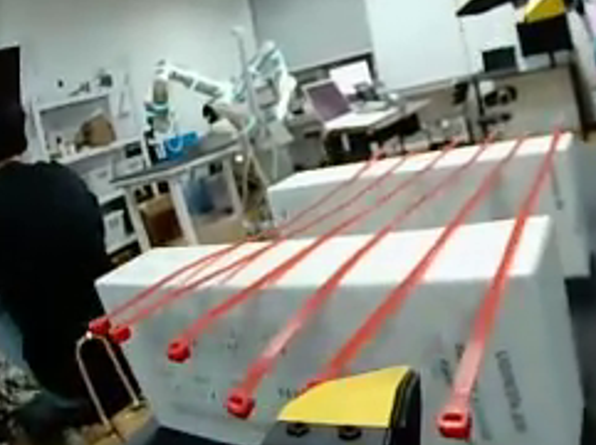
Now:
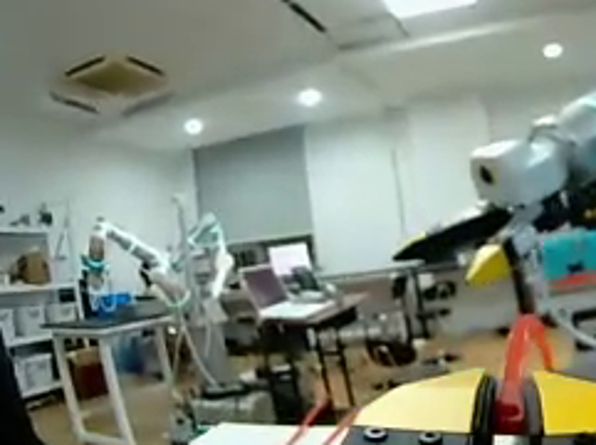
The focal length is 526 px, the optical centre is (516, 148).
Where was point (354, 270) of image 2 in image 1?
[415, 83]
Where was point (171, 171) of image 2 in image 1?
[227, 9]
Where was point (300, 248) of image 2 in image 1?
[361, 66]
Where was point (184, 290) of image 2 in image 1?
[249, 116]
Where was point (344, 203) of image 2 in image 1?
[403, 18]
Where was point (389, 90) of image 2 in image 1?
out of view
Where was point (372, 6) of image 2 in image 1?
out of view
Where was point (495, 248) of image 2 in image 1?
out of view
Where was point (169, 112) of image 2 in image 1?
out of view
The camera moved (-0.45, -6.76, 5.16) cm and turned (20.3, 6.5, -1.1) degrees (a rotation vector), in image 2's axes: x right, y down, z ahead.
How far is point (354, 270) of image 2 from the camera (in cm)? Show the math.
In image 1: (415, 83)
Lens distortion: too large to triangulate
Depth ≈ 511.6 cm
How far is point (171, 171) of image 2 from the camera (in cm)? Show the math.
In image 1: (227, 9)
Lens distortion: too large to triangulate
Depth ≈ 529.9 cm
